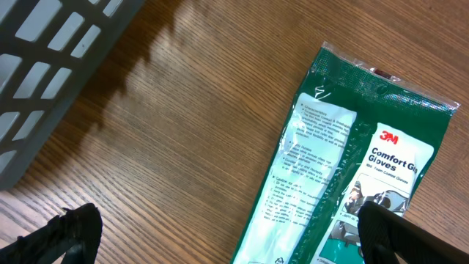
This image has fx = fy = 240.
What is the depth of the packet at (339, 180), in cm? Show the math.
True size ≈ 12.8 cm
Opposite edges: (275, 150), (404, 210)
Apparent size = sqrt((404 - 275)^2 + (210 - 150)^2) = 142 px
Distance = focal length * true size / apparent size = 240 * 12.8 / 142 = 21.6 cm
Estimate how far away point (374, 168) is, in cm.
20.6
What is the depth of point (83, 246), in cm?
8.2
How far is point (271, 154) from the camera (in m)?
0.222
